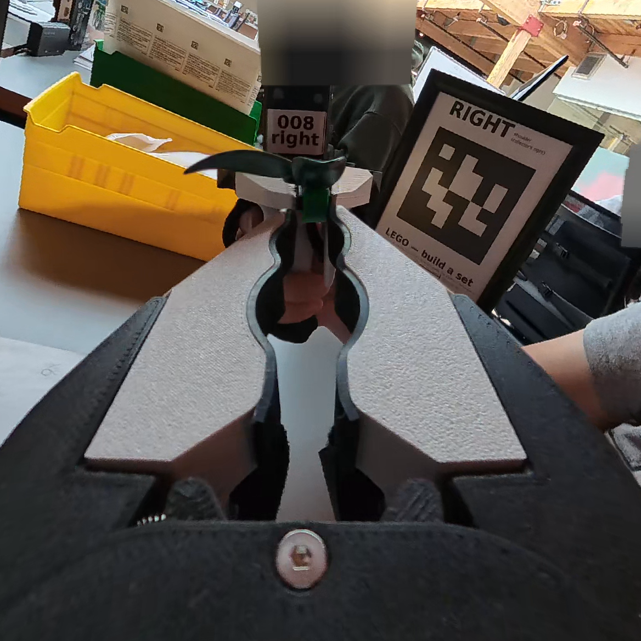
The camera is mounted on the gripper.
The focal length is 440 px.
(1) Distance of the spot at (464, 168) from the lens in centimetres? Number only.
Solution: 61.2
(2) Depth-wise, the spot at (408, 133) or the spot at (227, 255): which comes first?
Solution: spot at (227, 255)
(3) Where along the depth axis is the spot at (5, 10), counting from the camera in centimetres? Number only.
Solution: 29.3
